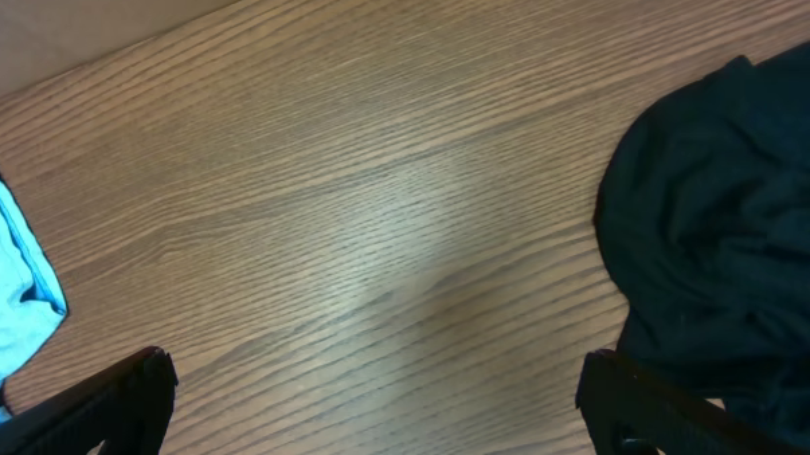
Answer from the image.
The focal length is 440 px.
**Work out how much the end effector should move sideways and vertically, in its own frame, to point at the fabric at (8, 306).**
28.8 centimetres to the left; 13.6 centimetres down

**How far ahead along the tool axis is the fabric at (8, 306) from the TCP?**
Approx. 20.1 centimetres

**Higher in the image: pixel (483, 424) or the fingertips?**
The fingertips

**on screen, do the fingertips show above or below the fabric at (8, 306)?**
Below

